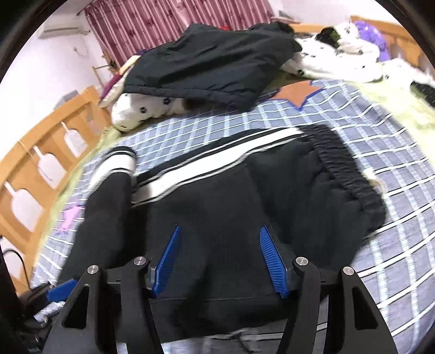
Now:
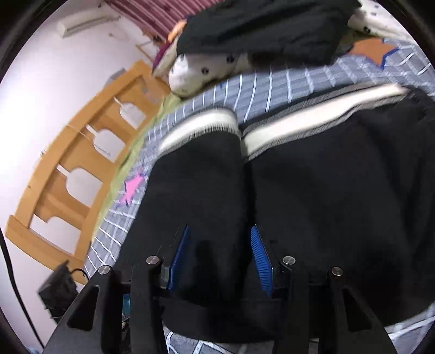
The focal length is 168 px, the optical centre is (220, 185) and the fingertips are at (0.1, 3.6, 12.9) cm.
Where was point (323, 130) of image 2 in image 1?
[220, 171]
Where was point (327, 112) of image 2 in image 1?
[226, 157]
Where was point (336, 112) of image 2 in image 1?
[234, 156]
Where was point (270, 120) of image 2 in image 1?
[179, 164]
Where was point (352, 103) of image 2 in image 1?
[249, 148]
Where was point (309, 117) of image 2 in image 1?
[211, 162]
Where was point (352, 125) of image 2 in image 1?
[245, 166]
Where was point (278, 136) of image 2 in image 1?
[182, 178]
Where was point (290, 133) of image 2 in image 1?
[193, 176]
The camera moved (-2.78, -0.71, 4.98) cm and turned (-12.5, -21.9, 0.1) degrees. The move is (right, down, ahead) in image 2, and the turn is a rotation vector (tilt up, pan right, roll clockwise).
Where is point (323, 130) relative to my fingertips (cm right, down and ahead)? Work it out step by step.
Match in image 1: (220, 171)
Lens distortion: too large to triangulate
Depth: about 13.6 cm
Right of the camera: about 10.2 cm
Down from the camera: about -5.5 cm
From the fingertips = (right, down, depth) - fingertips = (10.2, -5.5, 13.6) - (0.1, 3.6, 12.9) = (10.1, -9.1, 0.7) cm
Would closing now pinch that exact spot? no
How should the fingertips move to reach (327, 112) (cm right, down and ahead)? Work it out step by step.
Match in image 1: (226, 157)
Lens distortion: too large to triangulate
Depth: about 13.7 cm
Right of the camera: about 11.2 cm
Down from the camera: about -7.6 cm
From the fingertips = (right, down, depth) - fingertips = (11.2, -7.6, 13.7) - (0.1, 3.6, 12.9) = (11.1, -11.2, 0.8) cm
Would closing now pinch that exact spot? no
